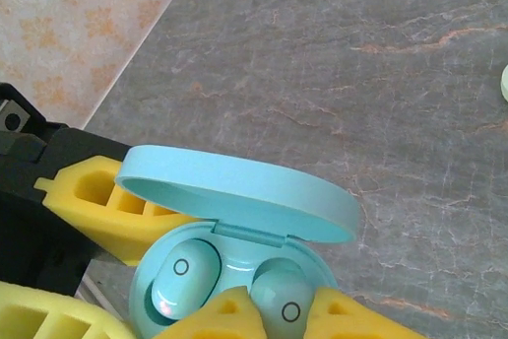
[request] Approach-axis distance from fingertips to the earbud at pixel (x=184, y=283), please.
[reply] About 0.8cm
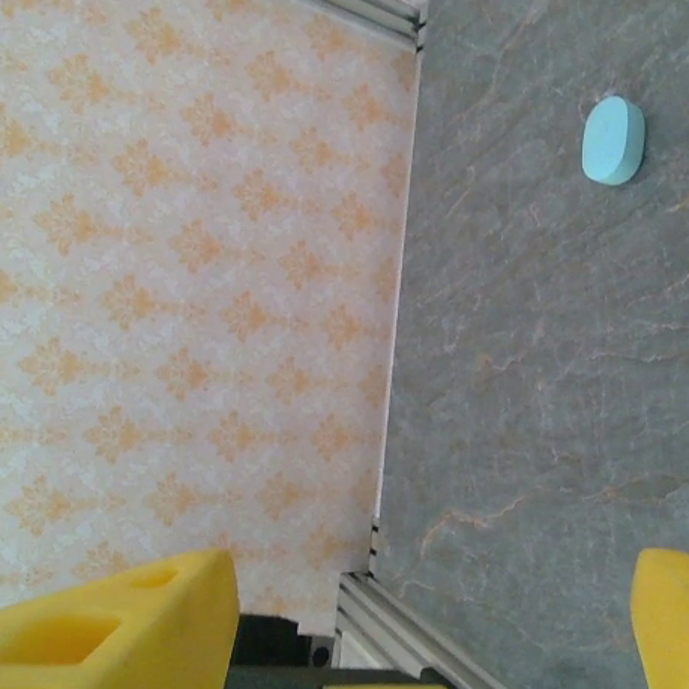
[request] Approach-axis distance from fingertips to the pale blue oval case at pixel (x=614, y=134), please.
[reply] About 36.6cm
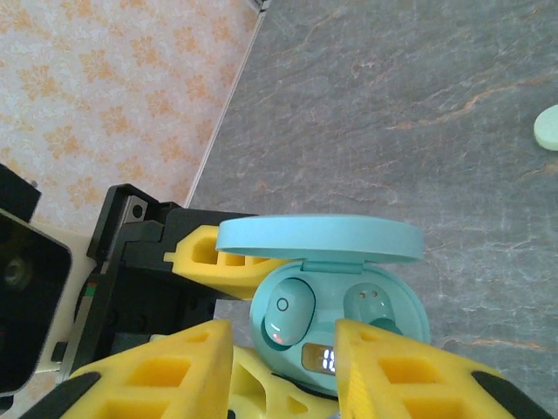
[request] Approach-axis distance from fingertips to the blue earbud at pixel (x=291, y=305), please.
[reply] About 1.6cm
